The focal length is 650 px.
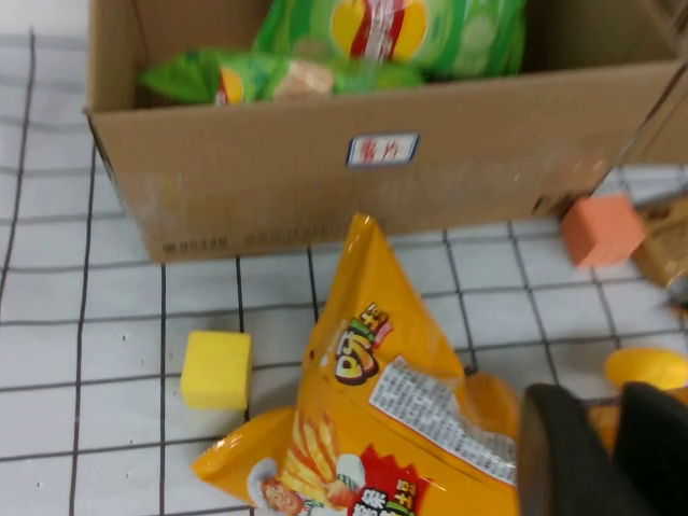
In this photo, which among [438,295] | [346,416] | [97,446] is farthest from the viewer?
[438,295]

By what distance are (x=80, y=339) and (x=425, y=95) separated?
0.798 ft

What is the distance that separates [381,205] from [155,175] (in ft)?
0.497

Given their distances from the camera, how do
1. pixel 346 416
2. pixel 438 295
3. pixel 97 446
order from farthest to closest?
pixel 438 295 → pixel 97 446 → pixel 346 416

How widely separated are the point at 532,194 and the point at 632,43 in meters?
0.109

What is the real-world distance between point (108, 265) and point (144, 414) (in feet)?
0.330

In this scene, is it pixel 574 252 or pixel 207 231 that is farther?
pixel 574 252

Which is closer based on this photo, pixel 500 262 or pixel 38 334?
pixel 38 334

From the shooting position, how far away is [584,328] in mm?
445

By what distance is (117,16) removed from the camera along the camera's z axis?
39.3cm

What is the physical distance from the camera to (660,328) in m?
0.450

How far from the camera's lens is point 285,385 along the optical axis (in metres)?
0.398

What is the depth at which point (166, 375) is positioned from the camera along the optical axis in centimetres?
38.4

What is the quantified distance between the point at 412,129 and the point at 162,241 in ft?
0.540

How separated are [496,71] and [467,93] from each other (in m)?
0.158

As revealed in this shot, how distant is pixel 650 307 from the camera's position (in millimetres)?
457

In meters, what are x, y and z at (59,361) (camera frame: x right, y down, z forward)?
(-0.165, 0.060, 0.378)

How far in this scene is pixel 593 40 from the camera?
432 mm

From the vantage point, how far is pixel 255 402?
38.7cm

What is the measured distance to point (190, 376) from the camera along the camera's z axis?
346 millimetres

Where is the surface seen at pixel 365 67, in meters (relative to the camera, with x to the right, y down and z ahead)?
(0.014, -0.120, 0.412)

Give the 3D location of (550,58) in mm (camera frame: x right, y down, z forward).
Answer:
(152, -146, 484)

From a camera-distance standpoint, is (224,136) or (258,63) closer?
(224,136)
